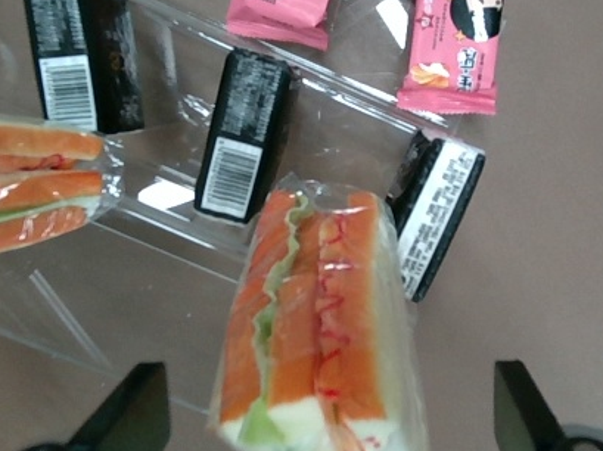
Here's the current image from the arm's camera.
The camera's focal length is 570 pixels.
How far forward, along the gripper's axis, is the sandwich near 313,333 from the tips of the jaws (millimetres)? 10
